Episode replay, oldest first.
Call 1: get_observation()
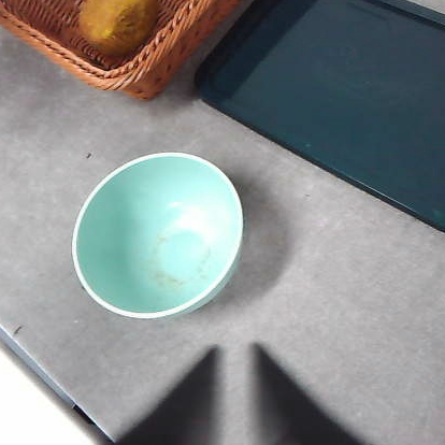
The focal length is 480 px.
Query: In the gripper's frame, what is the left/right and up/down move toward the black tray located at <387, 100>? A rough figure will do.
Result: 5 inches right, 2 inches up
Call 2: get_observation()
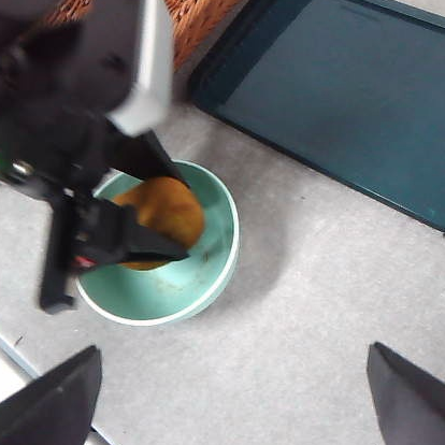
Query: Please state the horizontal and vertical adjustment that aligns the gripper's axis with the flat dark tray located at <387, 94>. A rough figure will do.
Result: 5 inches right, 2 inches up
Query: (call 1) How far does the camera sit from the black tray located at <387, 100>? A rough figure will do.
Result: about 15 inches
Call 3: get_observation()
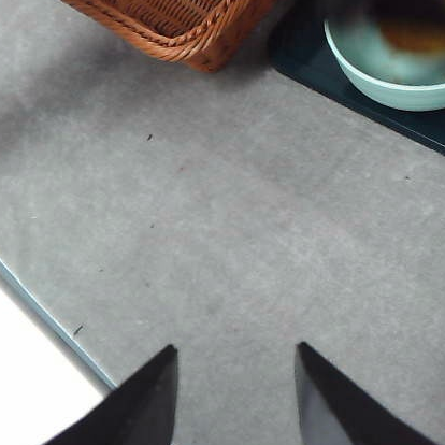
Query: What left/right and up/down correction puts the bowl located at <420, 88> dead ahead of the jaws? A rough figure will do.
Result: 4 inches right, 2 inches up
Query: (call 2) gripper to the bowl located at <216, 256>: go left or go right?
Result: left
